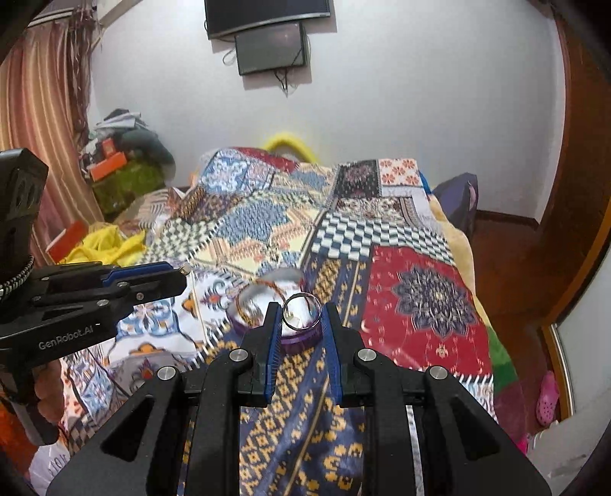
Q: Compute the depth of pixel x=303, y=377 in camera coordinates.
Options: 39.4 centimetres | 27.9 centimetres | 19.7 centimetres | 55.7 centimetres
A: 19.7 centimetres
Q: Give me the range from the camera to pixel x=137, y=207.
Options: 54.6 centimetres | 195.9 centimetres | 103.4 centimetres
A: 103.4 centimetres
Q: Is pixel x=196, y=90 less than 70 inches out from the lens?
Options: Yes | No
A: Yes
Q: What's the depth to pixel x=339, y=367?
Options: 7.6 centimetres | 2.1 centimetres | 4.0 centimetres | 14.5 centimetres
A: 7.6 centimetres
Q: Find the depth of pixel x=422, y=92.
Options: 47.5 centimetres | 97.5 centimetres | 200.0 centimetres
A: 97.5 centimetres
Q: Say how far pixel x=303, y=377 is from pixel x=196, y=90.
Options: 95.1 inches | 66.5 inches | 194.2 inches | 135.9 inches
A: 66.5 inches
